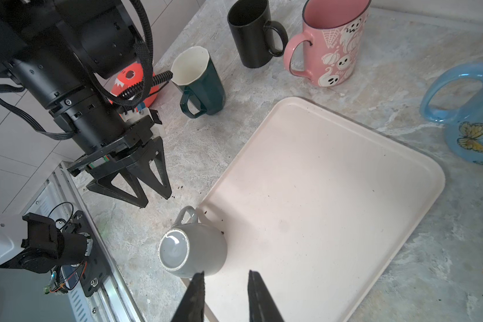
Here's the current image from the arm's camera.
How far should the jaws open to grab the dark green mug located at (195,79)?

8.1 centimetres

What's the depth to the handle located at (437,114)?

27.4 centimetres

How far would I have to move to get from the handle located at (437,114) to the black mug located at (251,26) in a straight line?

32.3 centimetres

